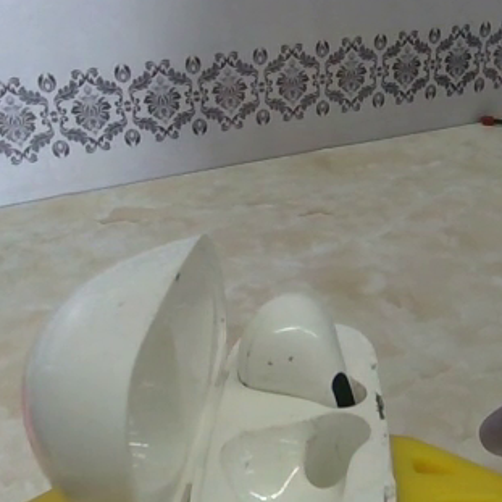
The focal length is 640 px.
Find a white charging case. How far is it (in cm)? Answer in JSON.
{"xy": [147, 431], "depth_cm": 5.8}
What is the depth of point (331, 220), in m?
0.50
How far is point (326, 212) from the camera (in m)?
0.52
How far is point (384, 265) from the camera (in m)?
0.45
